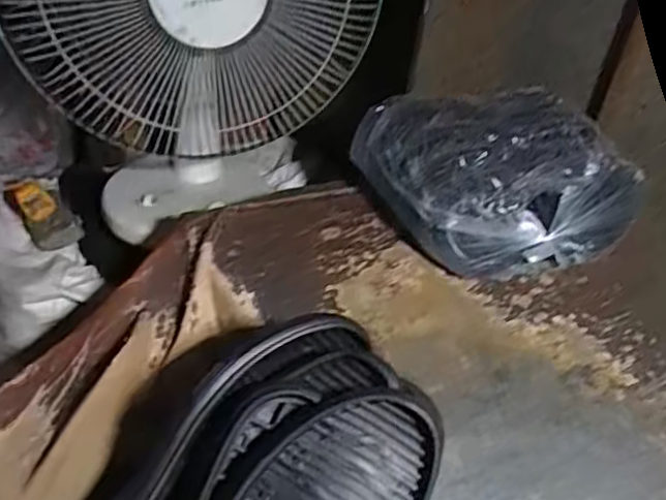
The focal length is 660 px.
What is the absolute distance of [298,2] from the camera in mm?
708

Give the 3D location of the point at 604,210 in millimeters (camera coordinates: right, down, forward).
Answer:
(300, -44, 732)

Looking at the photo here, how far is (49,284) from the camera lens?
0.80m

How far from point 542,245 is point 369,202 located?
199 millimetres

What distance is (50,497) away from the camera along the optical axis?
1.520 feet

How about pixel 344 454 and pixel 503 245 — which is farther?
pixel 503 245

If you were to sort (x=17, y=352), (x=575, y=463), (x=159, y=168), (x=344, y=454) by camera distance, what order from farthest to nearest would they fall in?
(x=159, y=168)
(x=17, y=352)
(x=575, y=463)
(x=344, y=454)

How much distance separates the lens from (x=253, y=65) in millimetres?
749

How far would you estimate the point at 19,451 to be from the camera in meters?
0.51

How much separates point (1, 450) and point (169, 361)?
0.15 metres

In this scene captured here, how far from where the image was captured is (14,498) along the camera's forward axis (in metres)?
0.46

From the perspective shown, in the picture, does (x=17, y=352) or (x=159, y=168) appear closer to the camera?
(x=17, y=352)

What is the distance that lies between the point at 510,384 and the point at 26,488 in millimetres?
383

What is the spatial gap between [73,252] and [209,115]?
0.27 meters

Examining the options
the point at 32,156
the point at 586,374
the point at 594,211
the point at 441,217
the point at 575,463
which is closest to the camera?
the point at 575,463

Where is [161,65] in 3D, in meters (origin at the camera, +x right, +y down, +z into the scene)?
(-0.184, -0.199, 0.714)

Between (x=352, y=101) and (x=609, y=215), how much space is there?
0.49m

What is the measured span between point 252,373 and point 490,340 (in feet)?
0.82

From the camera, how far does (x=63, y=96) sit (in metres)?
0.73

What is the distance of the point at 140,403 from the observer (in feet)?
1.79

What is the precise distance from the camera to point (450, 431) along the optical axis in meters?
0.53

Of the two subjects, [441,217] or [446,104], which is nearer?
[441,217]

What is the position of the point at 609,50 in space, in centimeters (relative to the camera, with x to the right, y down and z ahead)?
(35.5, -25.7, 85.1)
